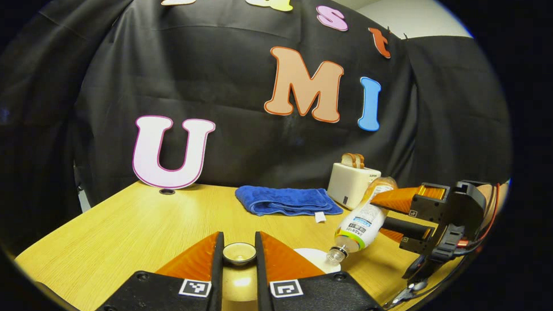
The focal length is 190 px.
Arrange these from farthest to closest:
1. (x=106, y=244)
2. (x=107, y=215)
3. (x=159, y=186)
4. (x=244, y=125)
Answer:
(x=244, y=125)
(x=159, y=186)
(x=107, y=215)
(x=106, y=244)

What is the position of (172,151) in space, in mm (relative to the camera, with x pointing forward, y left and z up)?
(642, 413, 17)

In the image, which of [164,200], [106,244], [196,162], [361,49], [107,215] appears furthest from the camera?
[361,49]

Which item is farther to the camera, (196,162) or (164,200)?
(196,162)

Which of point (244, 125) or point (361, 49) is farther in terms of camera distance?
point (361, 49)

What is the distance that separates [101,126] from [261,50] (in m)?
0.767

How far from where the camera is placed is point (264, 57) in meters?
0.668

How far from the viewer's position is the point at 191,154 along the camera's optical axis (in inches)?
25.13

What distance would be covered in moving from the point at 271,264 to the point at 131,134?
0.748 meters

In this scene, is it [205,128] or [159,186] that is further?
[205,128]

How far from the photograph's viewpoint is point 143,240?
0.761ft

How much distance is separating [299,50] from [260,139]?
1.662ft

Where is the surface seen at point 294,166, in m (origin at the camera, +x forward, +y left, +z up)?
(0.849, -0.086, -0.055)

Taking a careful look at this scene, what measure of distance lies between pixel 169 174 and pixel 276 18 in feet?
3.057

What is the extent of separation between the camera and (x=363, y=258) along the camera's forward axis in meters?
0.309

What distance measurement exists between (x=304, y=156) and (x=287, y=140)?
0.127m

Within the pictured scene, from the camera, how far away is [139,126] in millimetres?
563

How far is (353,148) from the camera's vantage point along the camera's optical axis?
0.937 meters

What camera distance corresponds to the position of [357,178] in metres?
0.658

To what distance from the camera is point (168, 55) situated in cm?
56.7

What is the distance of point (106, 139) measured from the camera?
19.22 inches

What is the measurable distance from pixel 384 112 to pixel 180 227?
1194 mm

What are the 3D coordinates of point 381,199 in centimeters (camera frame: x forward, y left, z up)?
(24.3, -16.7, -7.4)
